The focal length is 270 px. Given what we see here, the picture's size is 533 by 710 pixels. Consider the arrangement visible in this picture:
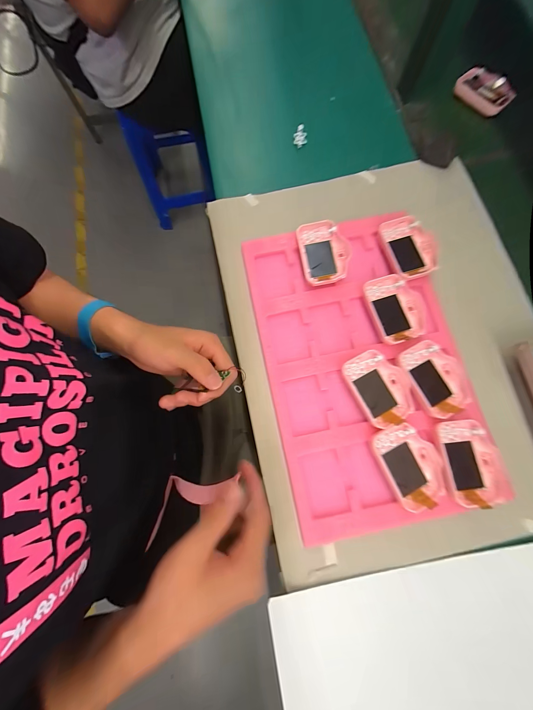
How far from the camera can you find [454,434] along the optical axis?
0.299 metres

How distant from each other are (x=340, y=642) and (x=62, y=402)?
68.8 cm

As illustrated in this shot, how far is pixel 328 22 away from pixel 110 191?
1.085m

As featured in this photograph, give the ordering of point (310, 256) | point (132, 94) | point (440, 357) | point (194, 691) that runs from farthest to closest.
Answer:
1. point (194, 691)
2. point (132, 94)
3. point (310, 256)
4. point (440, 357)

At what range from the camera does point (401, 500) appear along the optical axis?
28.1 cm

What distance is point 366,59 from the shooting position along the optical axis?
24.91 inches

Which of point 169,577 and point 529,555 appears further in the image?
point 529,555

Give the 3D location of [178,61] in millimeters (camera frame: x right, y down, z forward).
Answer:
(-242, -811, 742)

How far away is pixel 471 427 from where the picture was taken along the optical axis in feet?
0.974

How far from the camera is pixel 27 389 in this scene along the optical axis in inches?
8.05

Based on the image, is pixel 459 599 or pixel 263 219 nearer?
pixel 263 219

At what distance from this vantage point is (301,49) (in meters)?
0.633

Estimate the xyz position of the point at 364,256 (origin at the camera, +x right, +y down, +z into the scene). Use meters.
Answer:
(0.131, -0.132, 0.357)

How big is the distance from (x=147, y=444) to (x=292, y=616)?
0.557 m

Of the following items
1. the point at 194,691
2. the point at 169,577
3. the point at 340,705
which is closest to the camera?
the point at 169,577

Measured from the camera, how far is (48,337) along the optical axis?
25.8 centimetres

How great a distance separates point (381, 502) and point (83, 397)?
12.63 inches

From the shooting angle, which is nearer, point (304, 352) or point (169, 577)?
point (169, 577)

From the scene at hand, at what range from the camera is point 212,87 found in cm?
77.1

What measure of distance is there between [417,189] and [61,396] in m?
0.506

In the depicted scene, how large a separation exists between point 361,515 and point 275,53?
37.81 inches

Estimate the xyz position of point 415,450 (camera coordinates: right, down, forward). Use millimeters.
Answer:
(166, 106, 299)

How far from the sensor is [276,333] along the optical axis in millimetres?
337
